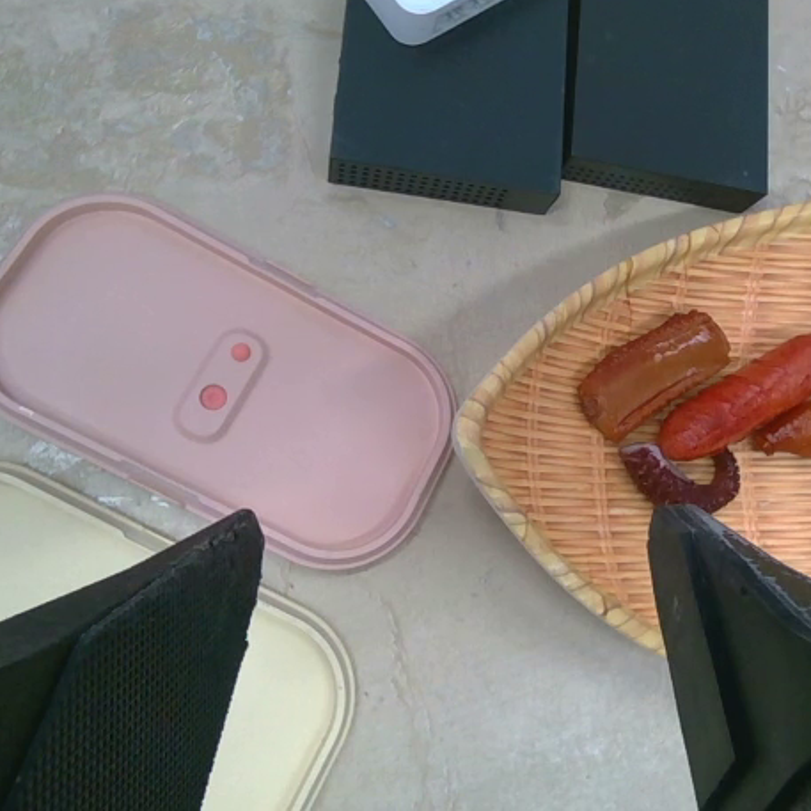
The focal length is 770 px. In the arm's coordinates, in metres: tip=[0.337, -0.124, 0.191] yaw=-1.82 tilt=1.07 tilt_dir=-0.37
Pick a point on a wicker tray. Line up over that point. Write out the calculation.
Wicker tray: at (771, 268)
Spot straight below the gripper: (389, 539)
Error right in the image ≈ 0.169 m
Error up in the image ≈ 0.126 m
Image right, in the arm's axes = (cos(yaw), sin(yaw)) = (cos(-1.82), sin(-1.82)) = (-0.247, -0.969)
Image up, in the arm's axes = (-sin(yaw), cos(yaw)) = (0.969, -0.247)
Move = error right × image right + error up × image up = 0.169 × (-0.247, -0.969) + 0.126 × (0.969, -0.247) = (0.080, -0.195) m
Goal = tip + move = (0.337, -0.124) + (0.080, -0.195) = (0.417, -0.319) m
Length of the move = √(0.080² + (-0.195)²) = 0.211 m
Lined up before the move (within 0.02 m)? 0.211 ≥ 0.02, so no
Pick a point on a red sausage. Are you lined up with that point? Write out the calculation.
Red sausage: at (792, 371)
Spot straight below the gripper: (389, 539)
Error right in the image ≈ 0.172 m
Error up in the image ≈ 0.075 m
Image right, in the arm's axes = (cos(yaw), sin(yaw)) = (cos(-1.82), sin(-1.82)) = (-0.247, -0.969)
Image up, in the arm's axes = (-sin(yaw), cos(yaw)) = (0.969, -0.247)
Move = error right × image right + error up × image up = 0.172 × (-0.247, -0.969) + 0.075 × (0.969, -0.247) = (0.030, -0.185) m
Goal = tip + move = (0.337, -0.124) + (0.030, -0.185) = (0.367, -0.309) m
Length of the move = √(0.030² + (-0.185)²) = 0.187 m
Lined up (within 0.02 m)? 0.187 ≥ 0.02, so no
